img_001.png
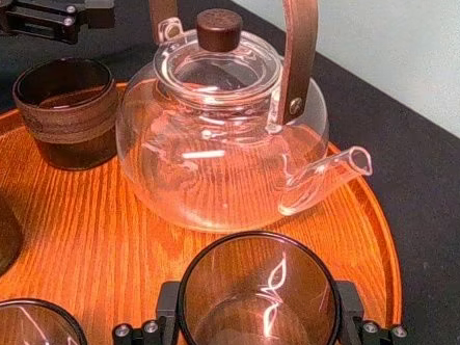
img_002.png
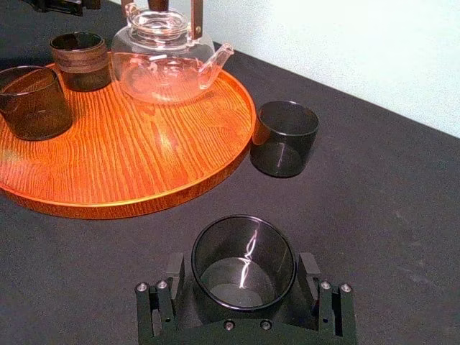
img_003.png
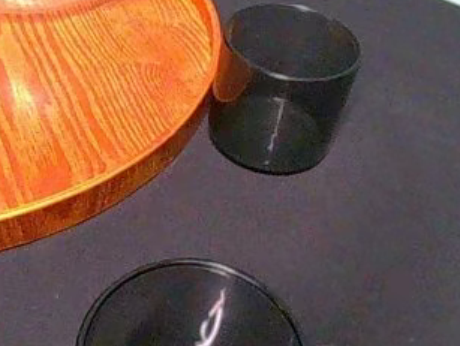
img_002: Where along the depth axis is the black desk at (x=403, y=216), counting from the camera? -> 28.3 centimetres.
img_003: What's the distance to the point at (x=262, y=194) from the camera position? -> 28.7 centimetres.
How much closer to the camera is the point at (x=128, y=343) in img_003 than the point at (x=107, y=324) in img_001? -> 3.7 centimetres.
